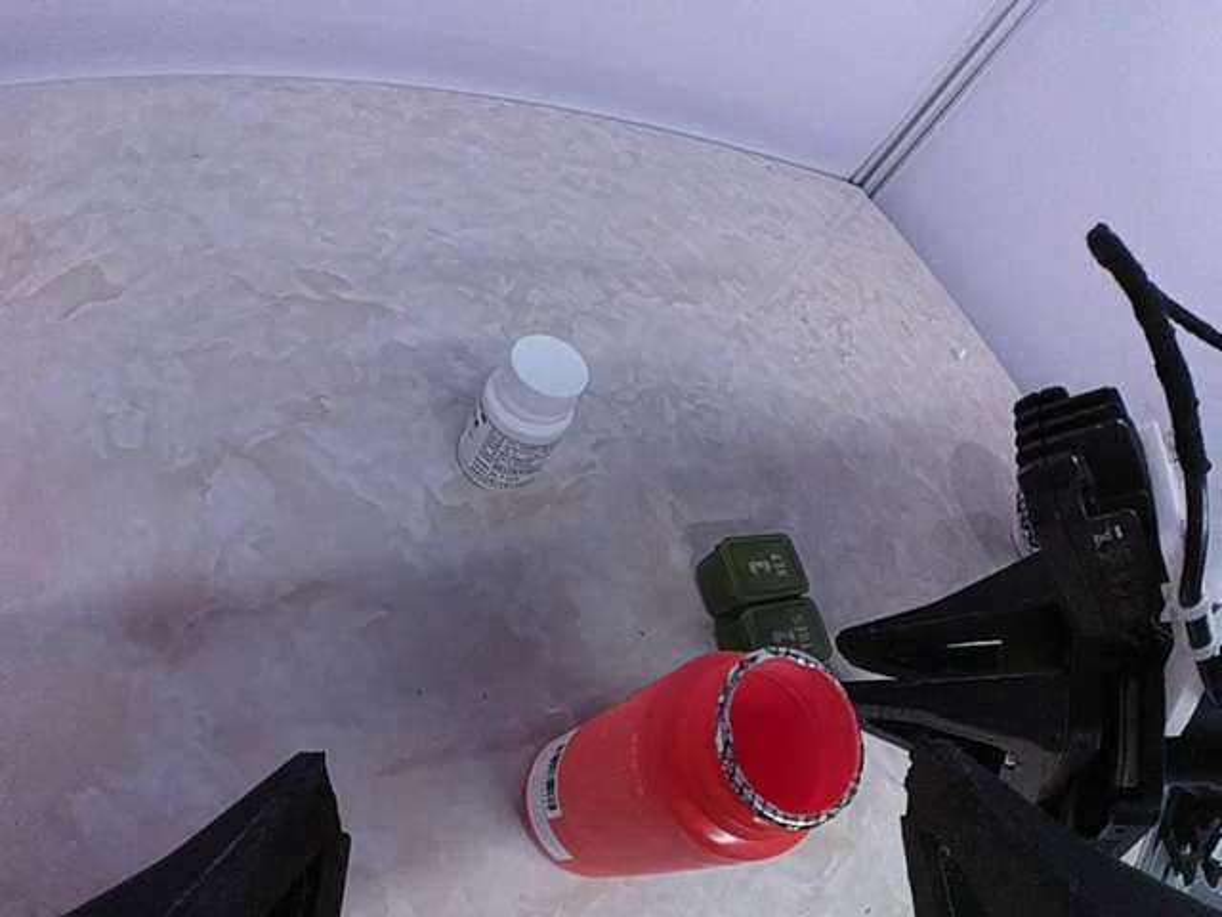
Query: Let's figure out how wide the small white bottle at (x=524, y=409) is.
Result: 32 mm
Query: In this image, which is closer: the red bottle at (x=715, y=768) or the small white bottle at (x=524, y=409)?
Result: the red bottle
